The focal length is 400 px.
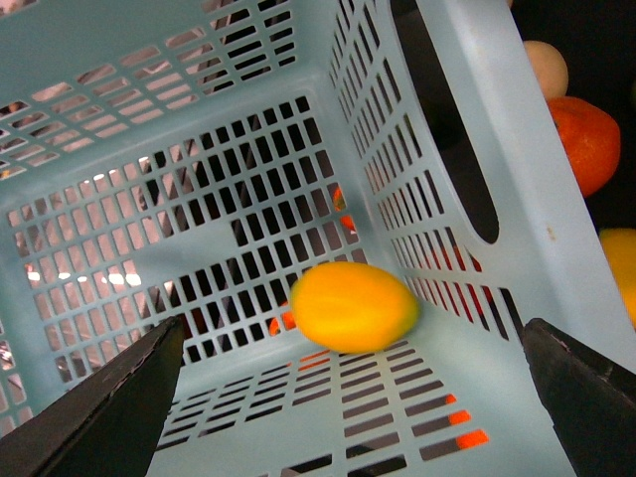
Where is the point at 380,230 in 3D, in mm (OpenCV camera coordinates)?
(48, -10, 307)

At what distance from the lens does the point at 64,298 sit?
32.8 cm

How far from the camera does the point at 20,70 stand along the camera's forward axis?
0.211 m

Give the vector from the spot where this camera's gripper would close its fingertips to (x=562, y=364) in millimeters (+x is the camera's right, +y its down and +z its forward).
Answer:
(45, 4, -15)

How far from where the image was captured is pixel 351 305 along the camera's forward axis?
263mm

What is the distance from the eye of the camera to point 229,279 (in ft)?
1.055

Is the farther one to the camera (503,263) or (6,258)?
(6,258)

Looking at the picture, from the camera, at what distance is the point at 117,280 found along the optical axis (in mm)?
330

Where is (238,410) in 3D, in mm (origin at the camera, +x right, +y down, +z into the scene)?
(-54, 113, 267)

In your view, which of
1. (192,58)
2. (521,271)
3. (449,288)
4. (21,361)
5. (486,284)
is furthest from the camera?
(21,361)

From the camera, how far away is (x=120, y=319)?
324mm

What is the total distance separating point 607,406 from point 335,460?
5.77 inches

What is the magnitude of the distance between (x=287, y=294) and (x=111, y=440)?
24.9 cm

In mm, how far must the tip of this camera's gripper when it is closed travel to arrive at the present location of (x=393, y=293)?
171

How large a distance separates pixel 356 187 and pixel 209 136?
0.422ft

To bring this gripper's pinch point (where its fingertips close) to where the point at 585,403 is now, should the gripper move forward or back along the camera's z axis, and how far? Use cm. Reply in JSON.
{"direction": "back", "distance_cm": 2.1}

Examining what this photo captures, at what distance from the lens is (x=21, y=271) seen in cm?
33.1

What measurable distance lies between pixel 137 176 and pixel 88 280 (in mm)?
96

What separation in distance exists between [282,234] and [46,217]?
0.200m

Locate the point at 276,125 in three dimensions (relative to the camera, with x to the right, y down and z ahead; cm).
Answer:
(-3.3, -9.5, 32.0)

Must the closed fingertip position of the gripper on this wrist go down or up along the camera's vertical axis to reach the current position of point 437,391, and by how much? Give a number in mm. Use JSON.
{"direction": "down", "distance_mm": 59}

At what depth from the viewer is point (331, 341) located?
27.3 centimetres

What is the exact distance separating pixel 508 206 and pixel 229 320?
0.249 m

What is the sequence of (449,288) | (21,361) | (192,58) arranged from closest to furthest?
(449,288), (192,58), (21,361)

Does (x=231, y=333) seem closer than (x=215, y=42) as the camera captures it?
No

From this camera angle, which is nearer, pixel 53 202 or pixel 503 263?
pixel 503 263

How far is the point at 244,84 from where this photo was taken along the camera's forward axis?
1.012 feet
